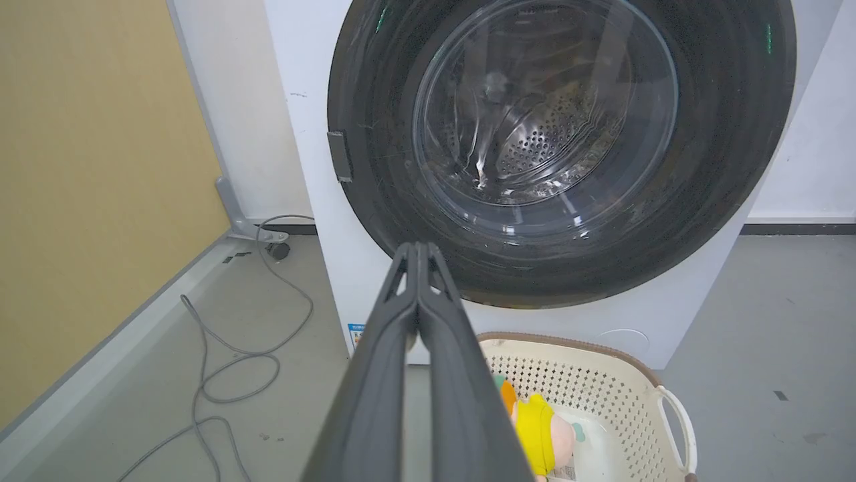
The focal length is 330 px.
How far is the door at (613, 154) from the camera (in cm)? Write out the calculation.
Physical size ≈ 49.6 cm
Opposite edges: (331, 154), (772, 154)
Apparent size = 772 − 331 = 441 px
Depth = focal length × physical size / apparent size = 330 × 49.6 / 441 = 37.1 cm
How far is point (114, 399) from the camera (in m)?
0.669
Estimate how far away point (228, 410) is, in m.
0.637
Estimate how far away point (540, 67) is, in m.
0.391
